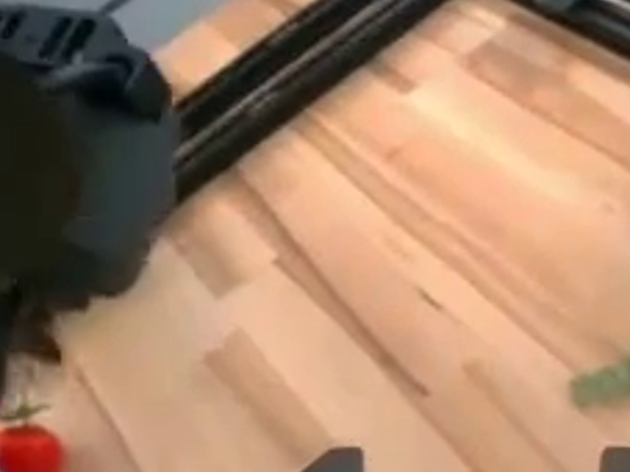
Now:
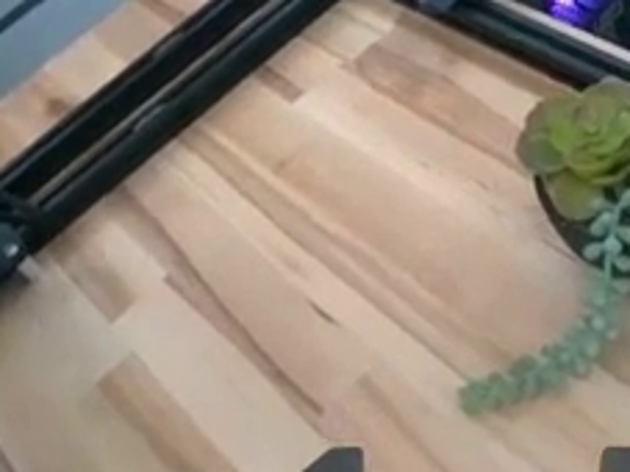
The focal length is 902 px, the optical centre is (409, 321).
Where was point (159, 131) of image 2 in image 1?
[270, 117]
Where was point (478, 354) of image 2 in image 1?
[589, 347]
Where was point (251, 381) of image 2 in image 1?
[358, 363]
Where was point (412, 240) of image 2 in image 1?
[523, 233]
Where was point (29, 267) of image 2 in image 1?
[139, 243]
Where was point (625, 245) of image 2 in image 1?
out of view
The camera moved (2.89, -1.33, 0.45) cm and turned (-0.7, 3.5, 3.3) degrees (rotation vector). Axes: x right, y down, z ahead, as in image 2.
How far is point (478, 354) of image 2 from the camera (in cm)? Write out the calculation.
In image 1: (589, 347)
Lens distortion: small
Corrected for the turn = (589, 347) rotated by (0.7, -3.5, -3.3) degrees = (533, 327)
Shift in x = 533 − 478 = 55 px
Pixels from centre = 533 − 409 = 124 px
Depth = (focal length × move right − pixels from centre × move ahead) / shift = (902 × 2.89 − 124 × 0.45) / 55 = (2606.78 − 55.8) / 55 = 2550.98 / 55 = 46.4 cm
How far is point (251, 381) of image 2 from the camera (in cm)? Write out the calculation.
In image 1: (358, 363)
Lens distortion: small
Corrected for the turn = (358, 363) rotated by (0.7, -3.5, -3.3) degrees = (305, 357)
Shift in x = 305 − 251 = 54 px
Pixels from centre = 305 − 409 = -104 px
Depth = (focal length × move right − pixels from centre × move ahead) / shift = (902 × 2.89 − (-104) × 0.45) / 54 = (2606.78 − (-46.8)) / 54 = 2653.58 / 54 = 49.1 cm
